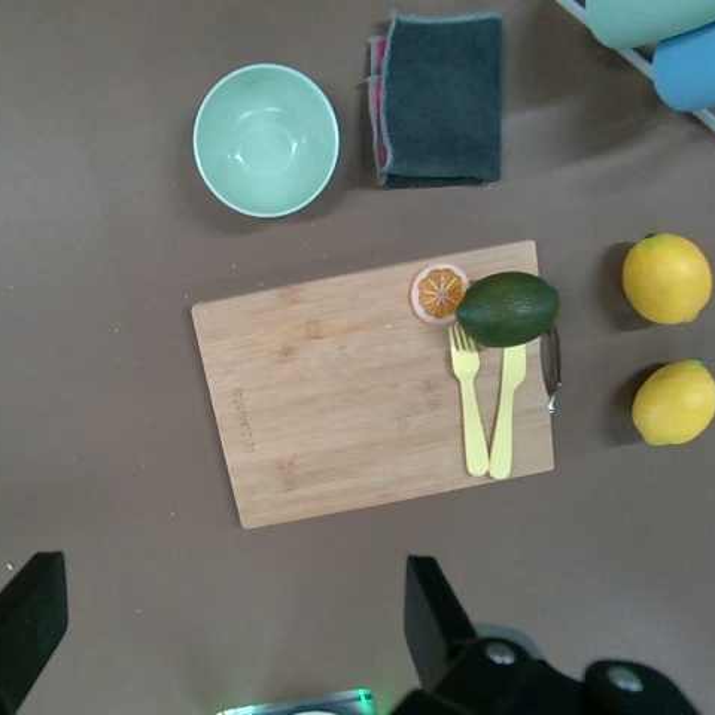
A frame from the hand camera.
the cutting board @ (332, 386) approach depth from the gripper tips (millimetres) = 403
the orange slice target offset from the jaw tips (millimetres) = 166 to the right; 81 up; 389 forward
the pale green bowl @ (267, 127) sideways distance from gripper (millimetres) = 4 to the right
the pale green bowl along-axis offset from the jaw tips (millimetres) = 369
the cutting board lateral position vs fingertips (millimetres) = 67 to the right
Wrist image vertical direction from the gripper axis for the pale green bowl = up
